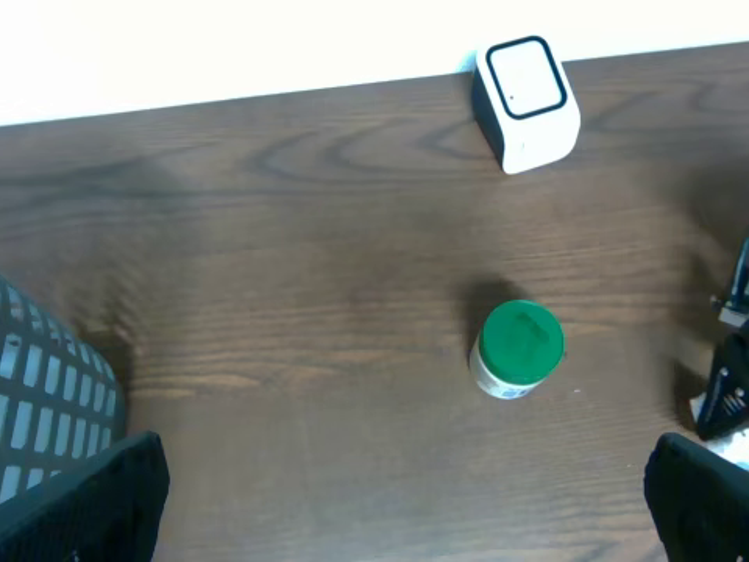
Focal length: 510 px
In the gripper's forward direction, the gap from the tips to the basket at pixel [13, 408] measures 6 in.
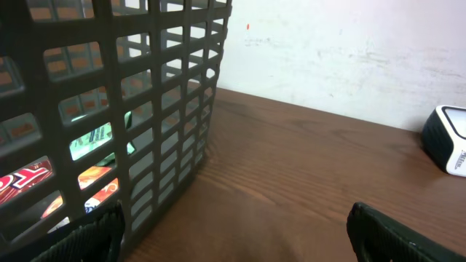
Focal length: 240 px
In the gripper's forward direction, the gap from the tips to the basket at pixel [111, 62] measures 2 in.
